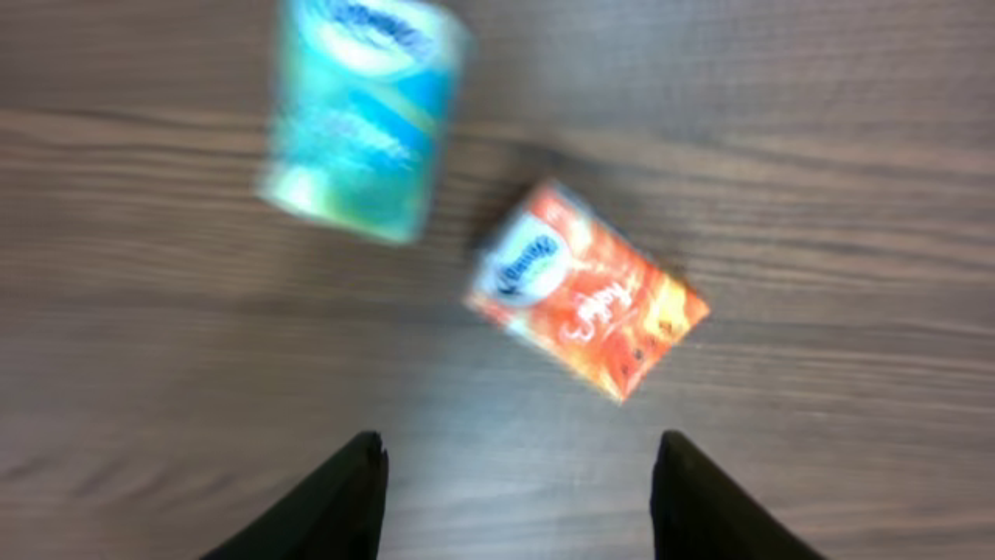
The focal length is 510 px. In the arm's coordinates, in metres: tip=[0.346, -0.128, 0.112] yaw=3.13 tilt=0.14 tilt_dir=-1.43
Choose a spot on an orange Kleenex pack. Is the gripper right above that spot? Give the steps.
Orange Kleenex pack: at (576, 293)
Spot straight below the gripper: (502, 300)
Gap right in the image ≈ 0.026 m
Gap up in the image ≈ 0.004 m
Image right, in the arm's axes = (cos(yaw), sin(yaw)) = (cos(3.13), sin(3.13)) = (-1.000, 0.012)
Image up, in the arm's axes = (-sin(yaw), cos(yaw)) = (-0.012, -1.000)
Move = gap right × image right + gap up × image up = 0.026 × (-1.000, 0.012) + 0.004 × (-0.012, -1.000) = (-0.026, -0.004) m
Goal = tip + move = (0.346, -0.128) + (-0.026, -0.004) = (0.320, -0.132) m
Length of the move = √((-0.026)² + (-0.004)²) = 0.026 m
Lined up (within 0.02 m)? 0.026 ≥ 0.02, so no
